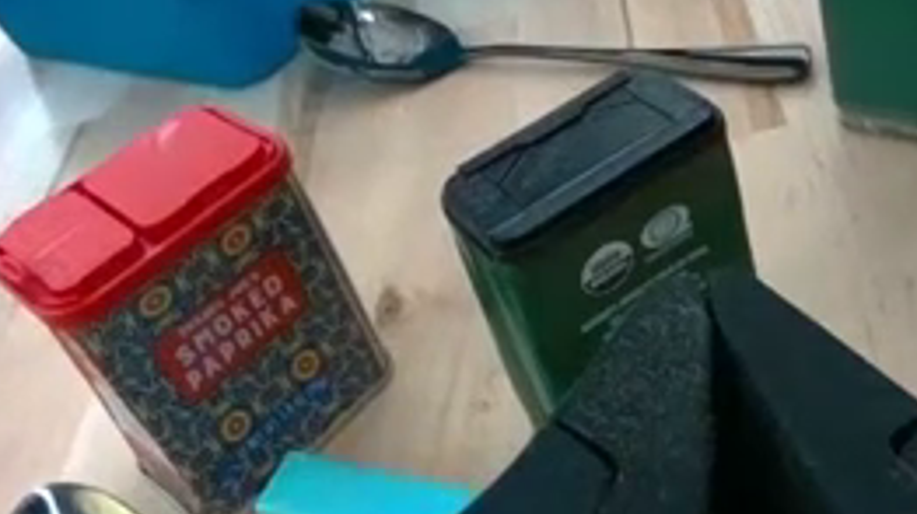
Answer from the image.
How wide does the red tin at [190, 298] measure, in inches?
2.4 inches.

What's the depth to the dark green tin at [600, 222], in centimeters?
22.9 centimeters.

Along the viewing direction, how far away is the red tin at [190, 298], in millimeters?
258 millimeters.

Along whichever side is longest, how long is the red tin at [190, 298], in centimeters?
9.0 centimeters.

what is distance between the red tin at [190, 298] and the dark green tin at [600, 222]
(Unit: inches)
3.9 inches.

